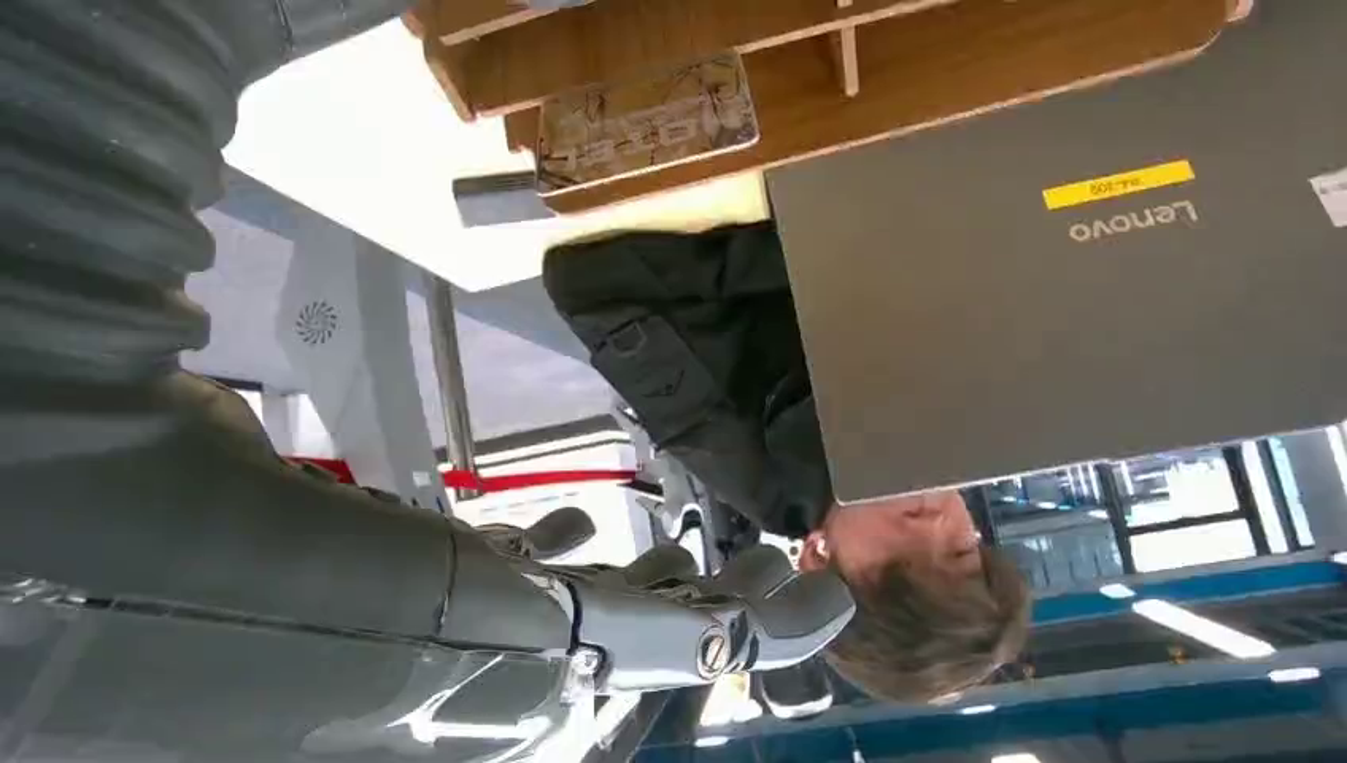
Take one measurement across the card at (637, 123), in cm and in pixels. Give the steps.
Real span: about 5.5 cm
Opposite edges: (537, 147), (751, 97)
Span in the image = sqrt((751 - 537)^2 + (147 - 97)^2) = 220 px
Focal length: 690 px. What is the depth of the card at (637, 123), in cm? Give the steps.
Depth = focal length * real span / span in the image = 690 * 5.5 / 220 = 17.2 cm
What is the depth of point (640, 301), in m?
0.587
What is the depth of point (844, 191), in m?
0.402
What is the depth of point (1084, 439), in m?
0.337
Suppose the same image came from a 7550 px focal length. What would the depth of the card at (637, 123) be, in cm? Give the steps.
Depth = focal length * real span / span in the image = 7550 * 5.5 / 220 = 188.8 cm
